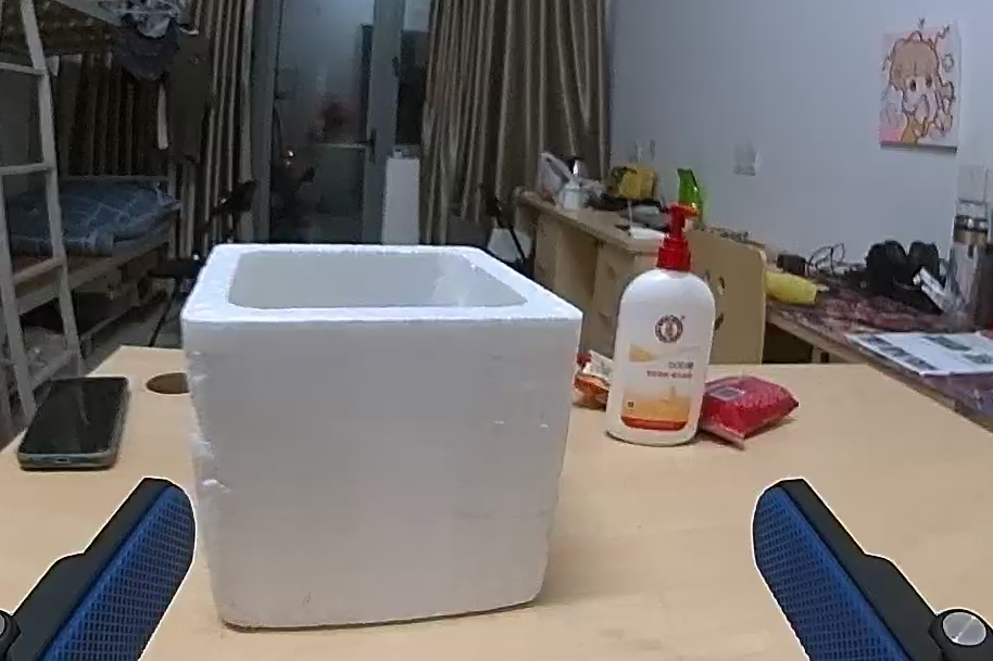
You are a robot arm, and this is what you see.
Which direction, right or left in the image, do you nudge the lotion pump bottle at pixel <661, 348> to move it nearer the black phone? Left
Suppose a hand passes sideways just in front of the lens, blocking the lotion pump bottle at pixel <661, 348> later than the black phone. From which side, left or right, did it enter? Left
If a slot were just wide enough for the red soft packet at pixel <746, 405> to pass through, could the white foam box at pixel <376, 434> pass through it too? No
